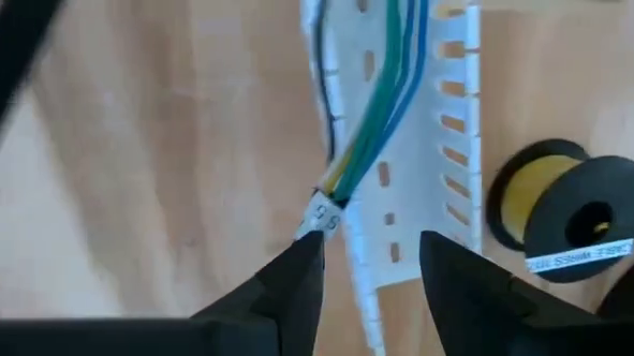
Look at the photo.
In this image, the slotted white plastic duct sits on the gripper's right.
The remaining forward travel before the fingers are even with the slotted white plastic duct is 2.8 inches.
